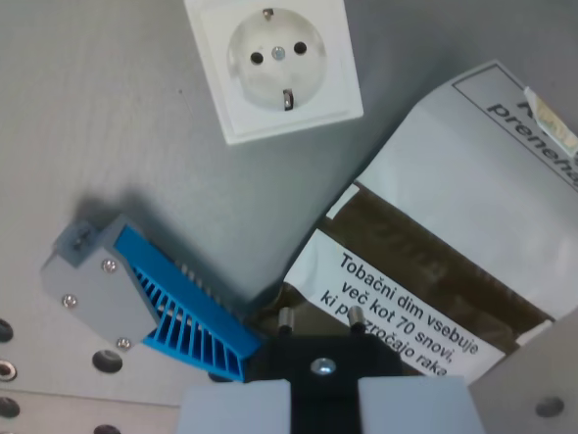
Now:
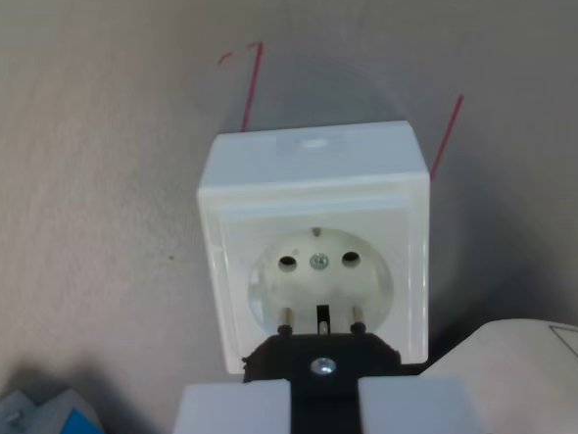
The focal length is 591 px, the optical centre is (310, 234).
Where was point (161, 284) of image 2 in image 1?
[176, 115]
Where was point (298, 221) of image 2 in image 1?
[253, 7]
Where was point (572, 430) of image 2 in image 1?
[500, 189]
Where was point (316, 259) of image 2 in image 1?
[276, 51]
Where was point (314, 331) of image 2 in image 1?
[283, 106]
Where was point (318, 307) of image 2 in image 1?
[284, 91]
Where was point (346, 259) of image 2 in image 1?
[297, 49]
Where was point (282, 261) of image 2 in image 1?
[253, 57]
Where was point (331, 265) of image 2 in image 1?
[287, 55]
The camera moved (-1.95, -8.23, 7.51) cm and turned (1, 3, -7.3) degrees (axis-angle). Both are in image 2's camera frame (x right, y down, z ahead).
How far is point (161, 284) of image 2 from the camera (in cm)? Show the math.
Same point in image 1: (176, 115)
Lens distortion: small
With the camera's turn undone = (176, 115) rotated by (-1, -3, 7.3) degrees = (159, 106)
Parallax in y = 106 - 284 = -178 px
Pixels from centre = 106 - 234 = -128 px
Depth = (focal length × move down - pixels from centre × move ahead) / parallax = (591 × (-8.23) - (-128) × 7.51) / (-178) = (-4863.93 - (-961.28)) / (-178) = -3902.65 / (-178) = 21.9 cm
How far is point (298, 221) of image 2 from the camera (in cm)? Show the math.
Same point in image 1: (253, 7)
Lens distortion: small
With the camera's turn undone = (253, 7) rotated by (-1, -3, 7.3) degrees = (251, 10)
Parallax in y = 10 - 221 = -211 px
Pixels from centre = 10 - 234 = -224 px
Depth = (focal length × move down - pixels from centre × move ahead) / parallax = (591 × (-8.23) - (-224) × 7.51) / (-211) = (-4863.93 - (-1682.24)) / (-211) = -3181.69 / (-211) = 15.1 cm
